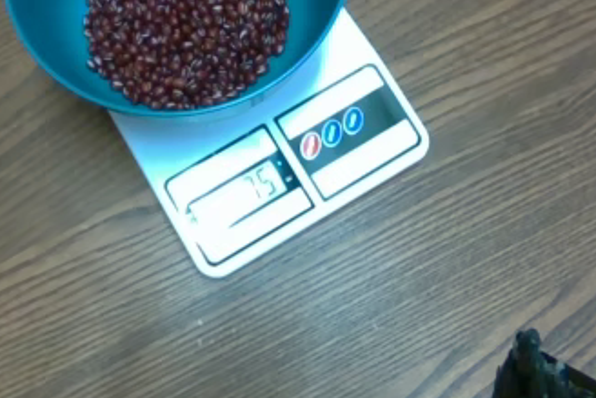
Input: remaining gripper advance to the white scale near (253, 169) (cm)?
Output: 23.0 centimeters
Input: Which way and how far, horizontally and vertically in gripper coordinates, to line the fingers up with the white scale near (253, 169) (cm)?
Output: Right by 1.8 centimeters / down by 7.8 centimeters
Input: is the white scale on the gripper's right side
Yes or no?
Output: Yes
